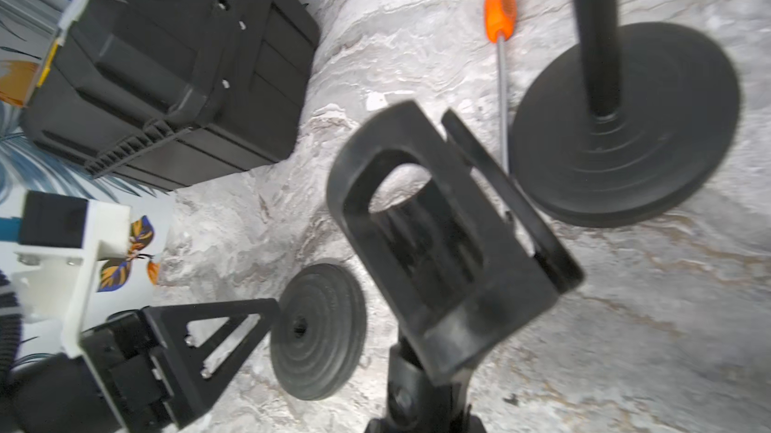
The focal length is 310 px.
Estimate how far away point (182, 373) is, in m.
0.19
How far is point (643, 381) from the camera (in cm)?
15.3
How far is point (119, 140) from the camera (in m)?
0.37
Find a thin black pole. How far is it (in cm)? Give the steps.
Location: (596, 9)
Opposite edges: (581, 53), (620, 50)
Size in pixels = sqrt((620 - 581)^2 + (53 - 50)^2) = 39 px
Actual size: about 1.6 cm
Distance from the camera = focal length * actual size / size in pixels = 310 * 1.6 / 39 = 12.7 cm
